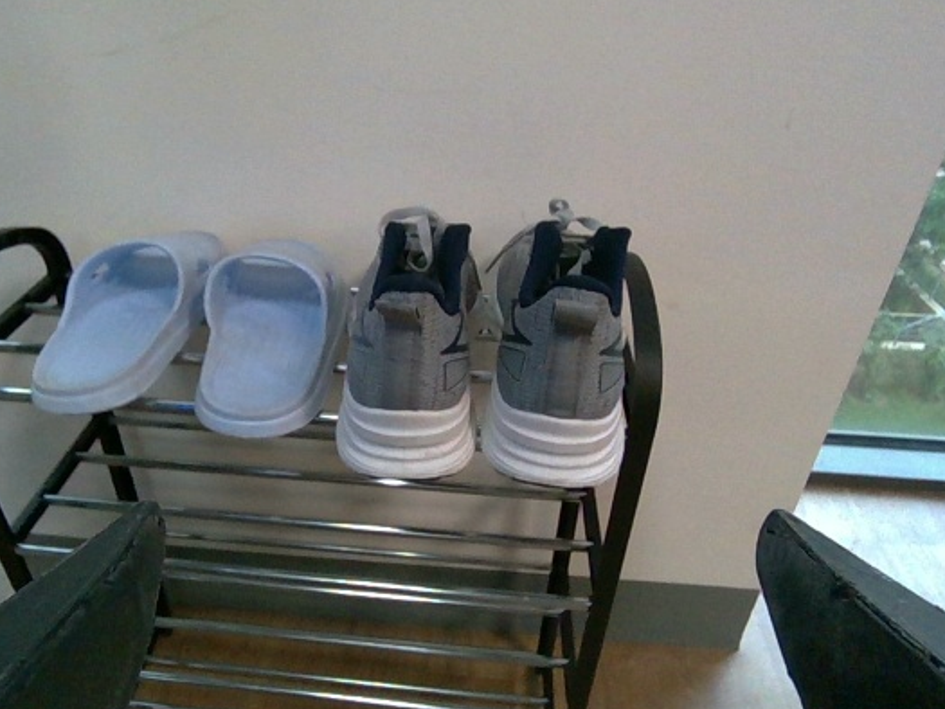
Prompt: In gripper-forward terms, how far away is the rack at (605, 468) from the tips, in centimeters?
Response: 23.9 cm

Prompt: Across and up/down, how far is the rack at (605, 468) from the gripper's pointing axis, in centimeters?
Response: right 10.3 cm, down 17.8 cm

